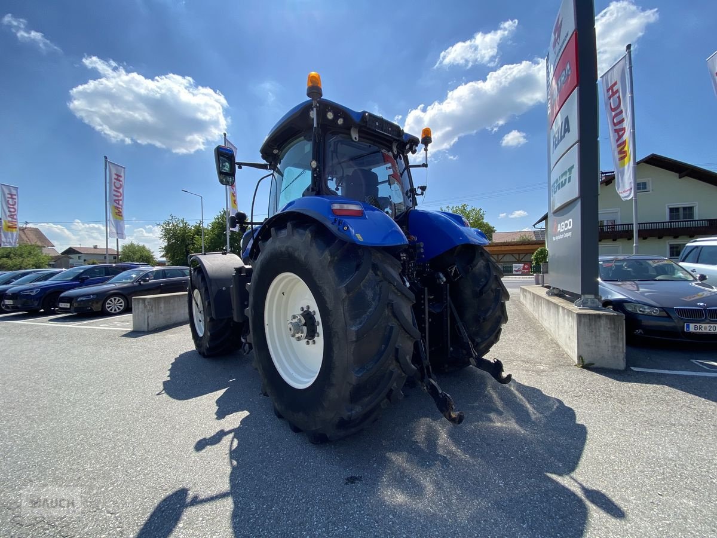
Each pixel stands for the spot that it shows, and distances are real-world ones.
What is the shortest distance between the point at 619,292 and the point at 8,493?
20.4 ft

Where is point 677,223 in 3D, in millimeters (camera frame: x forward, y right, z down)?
(22125, 22231, -3146)

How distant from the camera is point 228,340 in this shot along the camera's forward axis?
4.15 m

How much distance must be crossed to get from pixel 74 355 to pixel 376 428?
200 inches

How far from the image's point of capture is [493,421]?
2.33 metres

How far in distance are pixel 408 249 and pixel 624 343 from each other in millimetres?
2623

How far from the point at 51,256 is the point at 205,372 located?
76008mm

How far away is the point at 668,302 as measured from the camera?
3941 millimetres

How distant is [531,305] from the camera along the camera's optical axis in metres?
6.65

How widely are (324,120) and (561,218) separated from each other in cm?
405

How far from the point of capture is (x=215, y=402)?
2.93m

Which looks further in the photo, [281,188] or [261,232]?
[281,188]

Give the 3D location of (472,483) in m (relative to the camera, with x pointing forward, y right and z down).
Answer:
(1.66, 0.60, 1.12)

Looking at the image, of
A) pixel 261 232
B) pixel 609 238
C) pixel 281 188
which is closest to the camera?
pixel 261 232

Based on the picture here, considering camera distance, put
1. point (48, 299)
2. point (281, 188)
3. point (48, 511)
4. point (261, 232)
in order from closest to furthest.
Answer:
1. point (48, 511)
2. point (261, 232)
3. point (281, 188)
4. point (48, 299)

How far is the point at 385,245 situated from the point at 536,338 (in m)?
4.00

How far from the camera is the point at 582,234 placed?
12.8 feet

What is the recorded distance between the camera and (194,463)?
196 cm

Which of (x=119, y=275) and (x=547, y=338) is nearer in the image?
(x=547, y=338)

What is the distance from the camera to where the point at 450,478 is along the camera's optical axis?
171cm

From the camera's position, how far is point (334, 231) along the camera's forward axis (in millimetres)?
1848

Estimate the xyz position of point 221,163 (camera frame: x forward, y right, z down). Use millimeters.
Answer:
(3350, -1442, -1113)

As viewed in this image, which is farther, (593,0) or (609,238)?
(609,238)
